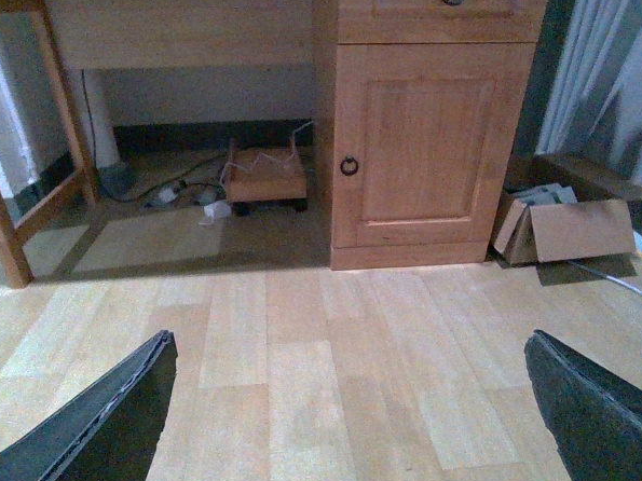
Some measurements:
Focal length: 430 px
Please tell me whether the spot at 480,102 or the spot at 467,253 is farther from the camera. spot at 467,253
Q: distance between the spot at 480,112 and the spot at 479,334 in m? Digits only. 0.48
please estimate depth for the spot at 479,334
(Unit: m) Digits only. 0.88
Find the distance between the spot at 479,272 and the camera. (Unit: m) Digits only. 1.06
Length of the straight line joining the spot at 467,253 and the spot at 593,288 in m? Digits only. 0.29
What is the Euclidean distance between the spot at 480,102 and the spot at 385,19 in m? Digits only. 0.27
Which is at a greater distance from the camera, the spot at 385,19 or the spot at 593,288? spot at 593,288
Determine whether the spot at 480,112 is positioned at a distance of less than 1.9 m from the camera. yes
